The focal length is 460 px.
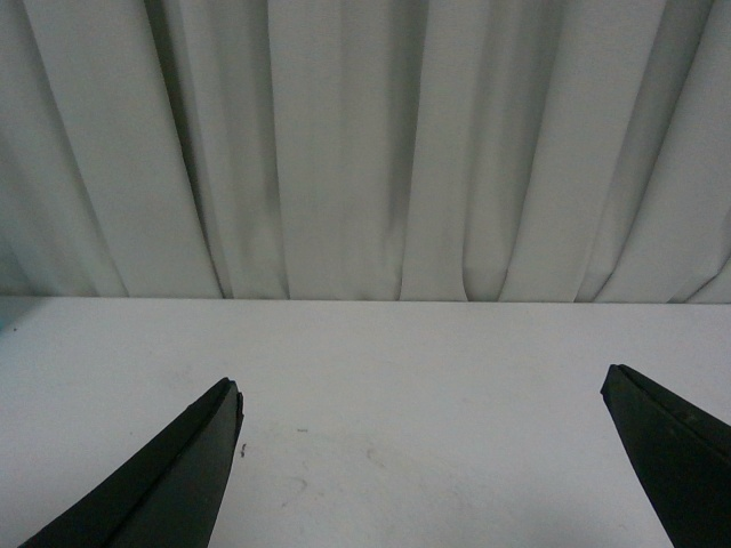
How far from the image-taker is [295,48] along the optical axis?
0.402 m

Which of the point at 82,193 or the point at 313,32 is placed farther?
the point at 82,193

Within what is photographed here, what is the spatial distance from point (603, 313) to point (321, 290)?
35.7cm

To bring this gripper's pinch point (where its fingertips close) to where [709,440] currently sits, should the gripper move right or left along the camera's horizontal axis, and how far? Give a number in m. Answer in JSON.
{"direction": "right", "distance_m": 0.046}

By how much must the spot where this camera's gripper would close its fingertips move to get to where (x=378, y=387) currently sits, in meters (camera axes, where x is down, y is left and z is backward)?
(0.087, -0.005, -0.361)

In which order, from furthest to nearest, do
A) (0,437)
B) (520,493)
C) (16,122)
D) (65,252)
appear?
1. (65,252)
2. (16,122)
3. (0,437)
4. (520,493)

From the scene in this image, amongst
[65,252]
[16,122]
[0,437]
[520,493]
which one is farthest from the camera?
[65,252]

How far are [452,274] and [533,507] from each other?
276 millimetres

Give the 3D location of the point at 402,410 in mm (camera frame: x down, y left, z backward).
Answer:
(125, -35, -435)

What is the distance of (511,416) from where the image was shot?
427 millimetres

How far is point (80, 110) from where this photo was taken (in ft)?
1.474

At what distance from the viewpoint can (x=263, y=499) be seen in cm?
35.7

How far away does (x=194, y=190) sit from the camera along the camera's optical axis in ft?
1.705

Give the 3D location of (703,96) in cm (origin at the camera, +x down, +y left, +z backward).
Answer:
(-16.9, -31.2, -41.6)

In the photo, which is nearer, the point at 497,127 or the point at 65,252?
the point at 497,127

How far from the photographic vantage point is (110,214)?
0.519 m

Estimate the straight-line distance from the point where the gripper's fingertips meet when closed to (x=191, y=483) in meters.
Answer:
0.046

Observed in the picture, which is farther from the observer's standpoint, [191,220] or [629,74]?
[191,220]

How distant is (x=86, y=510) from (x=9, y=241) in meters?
0.648

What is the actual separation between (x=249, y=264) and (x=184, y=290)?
0.104 m

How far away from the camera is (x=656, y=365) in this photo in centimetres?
48.4

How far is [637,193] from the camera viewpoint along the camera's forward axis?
0.491 m

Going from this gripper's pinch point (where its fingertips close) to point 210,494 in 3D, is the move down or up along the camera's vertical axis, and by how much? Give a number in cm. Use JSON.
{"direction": "down", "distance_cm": 1.9}

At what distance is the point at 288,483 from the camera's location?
0.369m

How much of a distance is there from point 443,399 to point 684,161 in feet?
1.108

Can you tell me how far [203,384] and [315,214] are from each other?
0.216m

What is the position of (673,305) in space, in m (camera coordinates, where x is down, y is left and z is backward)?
(0.033, -0.396, -0.580)
